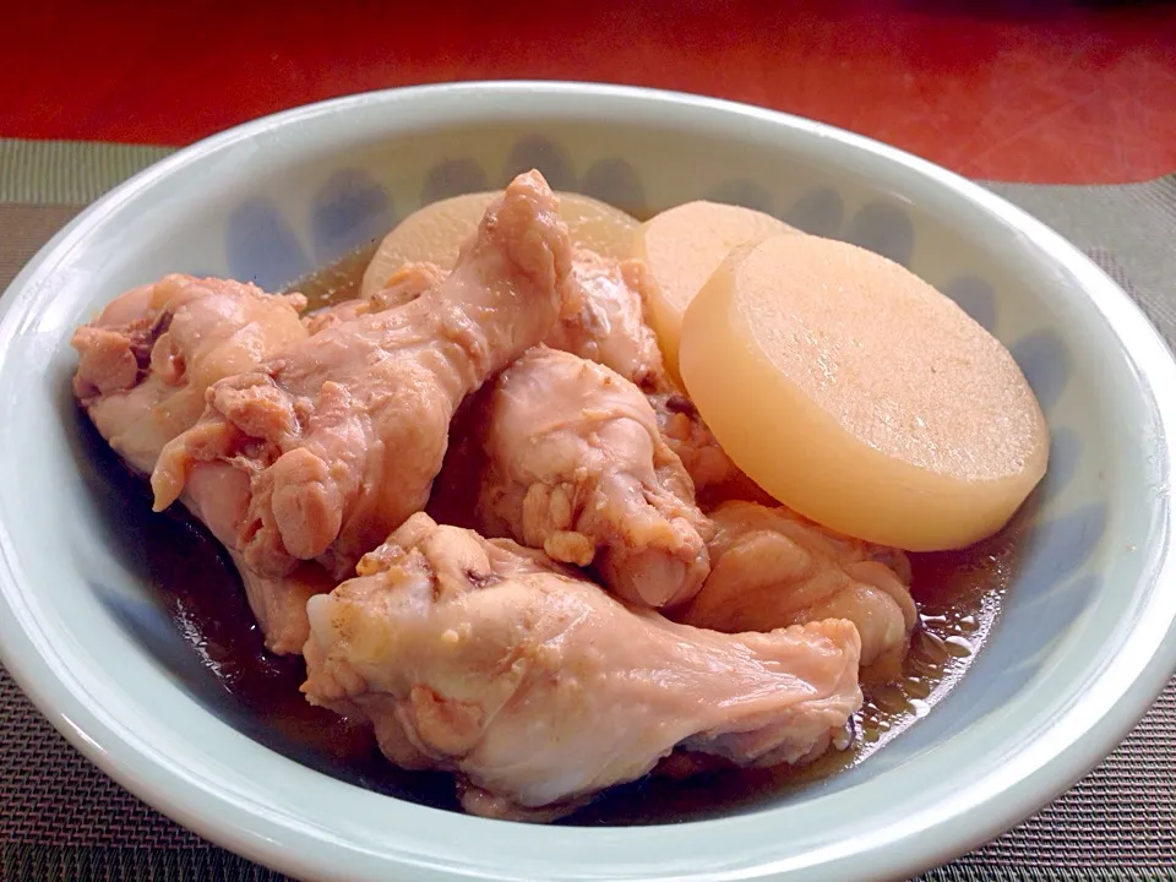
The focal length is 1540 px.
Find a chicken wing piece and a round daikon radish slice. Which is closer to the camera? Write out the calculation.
Chicken wing piece: pixel (557, 675), depth ≈ 23.0 cm
Round daikon radish slice: pixel (861, 393), depth ≈ 28.5 cm
Depths: 23.0 < 28.5
Closer to the camera: chicken wing piece
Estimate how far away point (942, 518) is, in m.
0.280
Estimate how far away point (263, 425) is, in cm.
24.7
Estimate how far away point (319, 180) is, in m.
0.344
